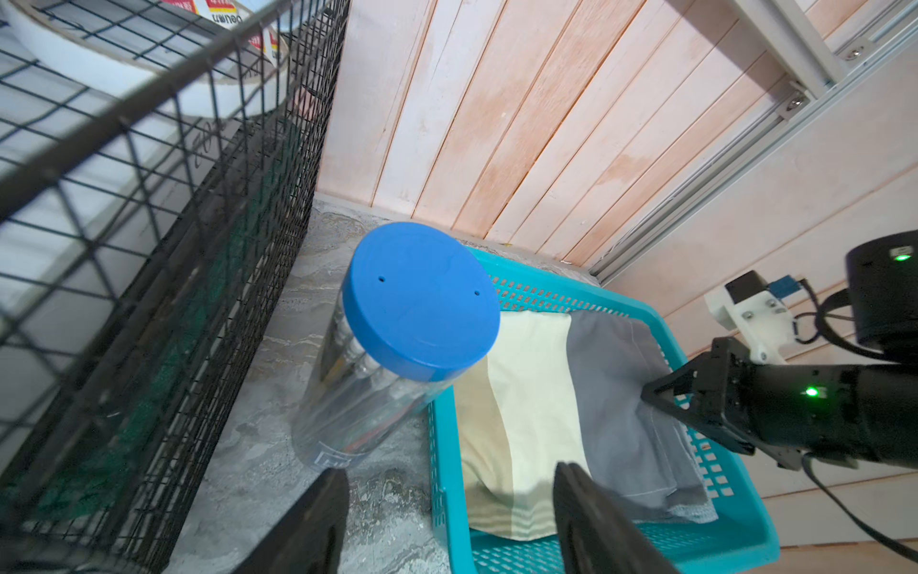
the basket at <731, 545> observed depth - 0.286 meters
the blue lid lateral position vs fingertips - left 0.012 meters
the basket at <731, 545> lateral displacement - right 0.250 meters
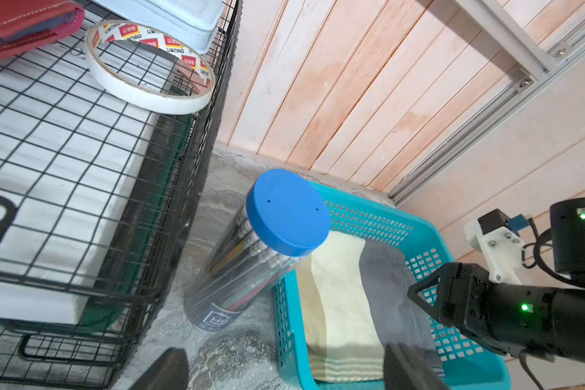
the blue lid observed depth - 0.201 meters
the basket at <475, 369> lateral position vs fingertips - right 0.275 meters
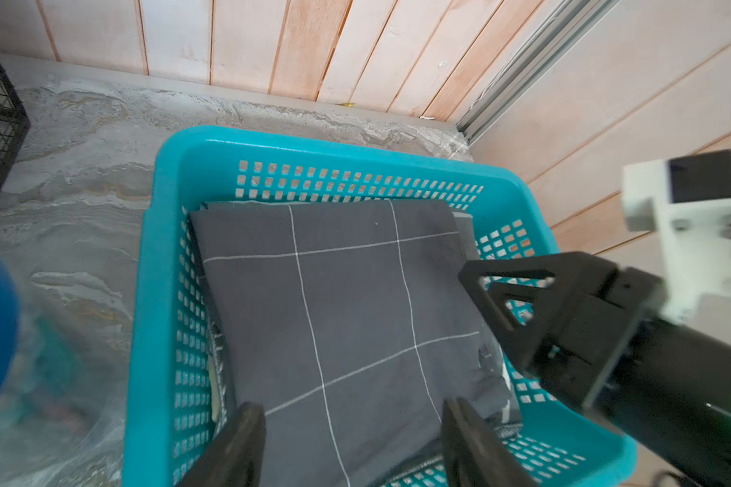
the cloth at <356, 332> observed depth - 0.226 meters
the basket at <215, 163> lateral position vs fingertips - left 0.097 meters
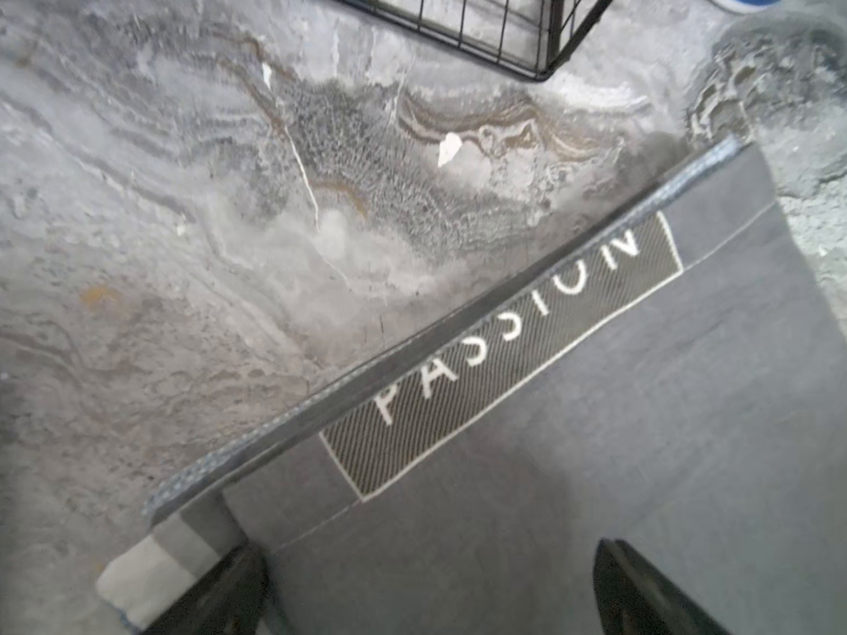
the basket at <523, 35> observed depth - 0.138 meters
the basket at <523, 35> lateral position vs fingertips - right 0.034 meters
